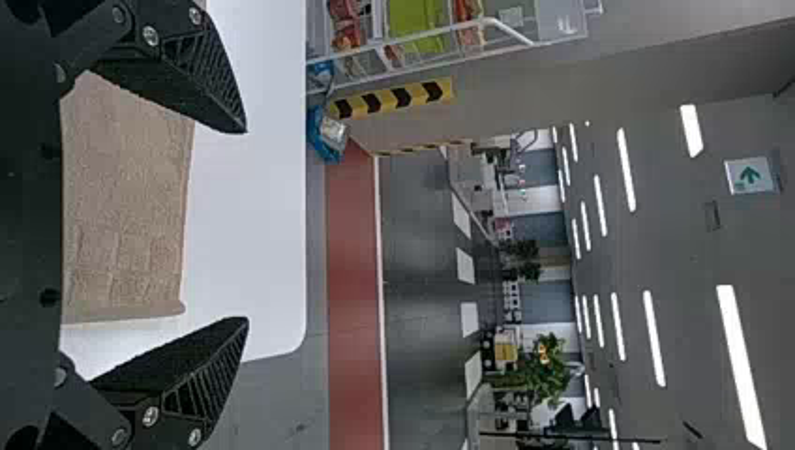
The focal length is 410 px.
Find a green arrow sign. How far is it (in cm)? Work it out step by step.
Position in the image: (749, 175)
Edges: (749, 157), (752, 191)
Size in the image = sqrt((752 - 749)^2 + (191 - 157)^2) = 34 px
True size ≈ 22.0 cm
Depth = focal length * true size / size in the image = 410 * 22.0 / 34 = 265.3 cm
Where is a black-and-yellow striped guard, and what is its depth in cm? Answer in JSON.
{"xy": [394, 96], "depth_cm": 240.9}
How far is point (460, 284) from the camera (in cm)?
684.7
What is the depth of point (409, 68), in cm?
192.2
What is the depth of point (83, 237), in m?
0.29
